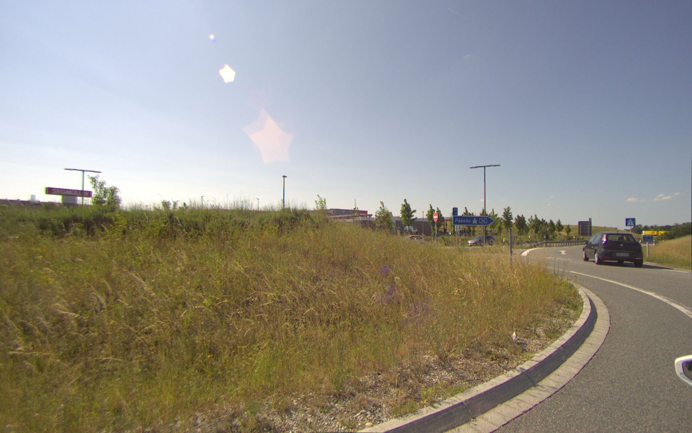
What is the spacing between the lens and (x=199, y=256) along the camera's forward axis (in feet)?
22.4

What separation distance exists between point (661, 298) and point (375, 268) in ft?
19.5

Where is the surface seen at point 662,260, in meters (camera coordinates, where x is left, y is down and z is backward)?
(-15.03, 1.92, -17.01)

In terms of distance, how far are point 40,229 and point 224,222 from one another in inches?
136

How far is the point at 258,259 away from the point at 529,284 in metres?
5.11

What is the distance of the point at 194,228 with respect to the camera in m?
7.26

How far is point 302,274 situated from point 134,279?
2544 millimetres

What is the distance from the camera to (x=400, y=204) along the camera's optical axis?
62163 millimetres

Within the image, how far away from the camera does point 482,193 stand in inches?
1224

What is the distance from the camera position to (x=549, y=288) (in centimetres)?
714

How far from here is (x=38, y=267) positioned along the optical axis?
4838 mm

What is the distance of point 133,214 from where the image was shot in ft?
27.2

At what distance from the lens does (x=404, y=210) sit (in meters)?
58.4

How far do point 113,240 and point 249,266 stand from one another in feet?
10.4

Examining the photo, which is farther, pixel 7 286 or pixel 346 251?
pixel 346 251

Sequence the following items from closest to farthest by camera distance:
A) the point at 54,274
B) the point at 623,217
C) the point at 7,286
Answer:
1. the point at 7,286
2. the point at 54,274
3. the point at 623,217

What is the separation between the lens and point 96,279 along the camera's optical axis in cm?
525

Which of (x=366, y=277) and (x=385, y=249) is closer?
(x=366, y=277)

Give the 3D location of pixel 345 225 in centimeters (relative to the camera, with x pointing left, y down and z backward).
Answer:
(12, 20, -1158)

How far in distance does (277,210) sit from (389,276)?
16.1ft

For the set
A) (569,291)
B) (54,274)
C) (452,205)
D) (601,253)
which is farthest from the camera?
(452,205)

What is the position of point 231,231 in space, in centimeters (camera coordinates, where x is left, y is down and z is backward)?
(264, 26, -798)

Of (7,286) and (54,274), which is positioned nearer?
(7,286)
